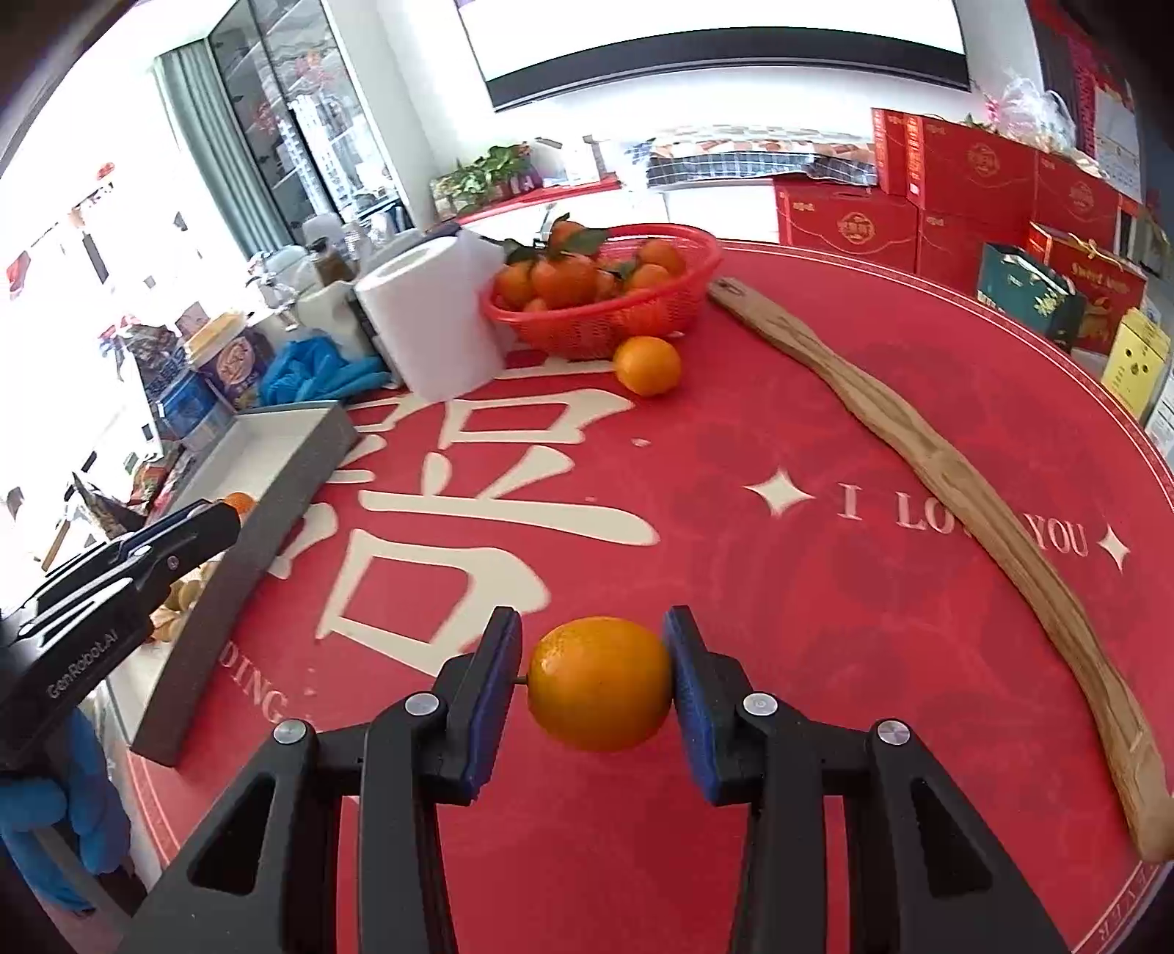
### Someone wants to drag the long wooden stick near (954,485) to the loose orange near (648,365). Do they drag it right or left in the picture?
Left

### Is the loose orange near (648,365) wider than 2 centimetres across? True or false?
True

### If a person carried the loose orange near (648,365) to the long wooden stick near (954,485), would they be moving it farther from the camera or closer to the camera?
Closer

